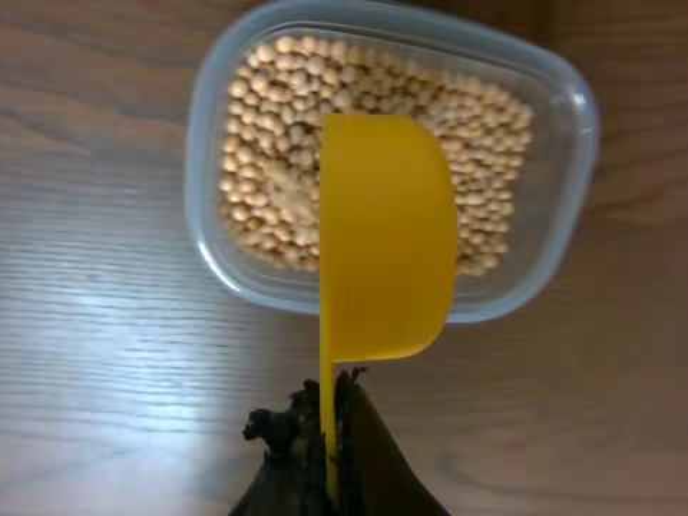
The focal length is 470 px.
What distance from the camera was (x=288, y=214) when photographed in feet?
0.639

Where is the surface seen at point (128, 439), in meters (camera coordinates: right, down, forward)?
(-0.133, 0.112, 0.278)

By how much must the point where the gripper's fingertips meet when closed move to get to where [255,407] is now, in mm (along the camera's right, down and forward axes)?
(-49, 60, 195)

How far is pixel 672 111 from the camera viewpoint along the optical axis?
280 mm

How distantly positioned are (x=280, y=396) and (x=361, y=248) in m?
0.216

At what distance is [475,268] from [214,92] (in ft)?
0.465

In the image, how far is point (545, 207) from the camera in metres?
0.210

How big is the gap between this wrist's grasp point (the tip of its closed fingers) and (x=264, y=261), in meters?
0.110

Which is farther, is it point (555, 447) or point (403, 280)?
point (555, 447)

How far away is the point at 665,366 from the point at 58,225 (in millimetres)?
412

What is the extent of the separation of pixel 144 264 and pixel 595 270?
277mm

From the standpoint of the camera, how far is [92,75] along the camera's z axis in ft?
0.680

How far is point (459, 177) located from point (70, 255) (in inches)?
7.94

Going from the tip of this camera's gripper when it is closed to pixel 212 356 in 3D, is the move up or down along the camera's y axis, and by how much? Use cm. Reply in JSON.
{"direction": "down", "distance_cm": 2.4}

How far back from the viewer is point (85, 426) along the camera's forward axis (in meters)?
0.269

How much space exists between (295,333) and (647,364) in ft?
0.853

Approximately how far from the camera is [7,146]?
0.209 metres

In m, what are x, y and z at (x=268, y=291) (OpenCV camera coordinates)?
(-0.031, 0.014, 0.188)

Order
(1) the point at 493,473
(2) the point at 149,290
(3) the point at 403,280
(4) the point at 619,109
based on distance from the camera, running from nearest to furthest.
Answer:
1. (3) the point at 403,280
2. (2) the point at 149,290
3. (4) the point at 619,109
4. (1) the point at 493,473

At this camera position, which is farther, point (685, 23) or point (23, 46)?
point (685, 23)

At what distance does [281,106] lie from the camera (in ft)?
0.586

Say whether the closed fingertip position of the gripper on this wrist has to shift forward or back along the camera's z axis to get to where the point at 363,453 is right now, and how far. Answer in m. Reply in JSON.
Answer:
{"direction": "back", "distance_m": 0.028}

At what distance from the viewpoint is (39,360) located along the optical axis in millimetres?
248

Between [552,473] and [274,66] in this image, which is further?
[552,473]

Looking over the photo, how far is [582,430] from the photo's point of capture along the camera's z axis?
1.176 ft

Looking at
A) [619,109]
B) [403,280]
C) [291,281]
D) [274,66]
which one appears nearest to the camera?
[403,280]

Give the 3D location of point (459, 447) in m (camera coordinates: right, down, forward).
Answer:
(0.082, 0.136, 0.339)
